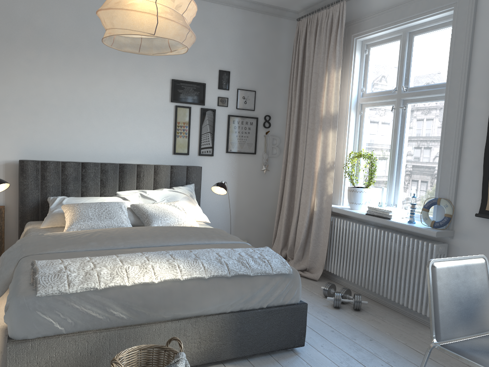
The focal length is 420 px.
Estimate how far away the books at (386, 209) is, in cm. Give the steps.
Edge pixels: (368, 209), (409, 211)
True size ≈ 35.1 cm
Apparent size = √((409 - 368)² + (211 - 209)²) = 41 px
Distance = focal length × true size / apparent size = 420 × 35.1 / 41 = 359.6 cm
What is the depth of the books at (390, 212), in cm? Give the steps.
Edge pixels: (367, 208), (409, 212)
True size ≈ 35.5 cm
Apparent size = √((409 - 367)² + (212 - 208)²) = 42 px
Distance = focal length × true size / apparent size = 420 × 35.5 / 42 = 355.0 cm
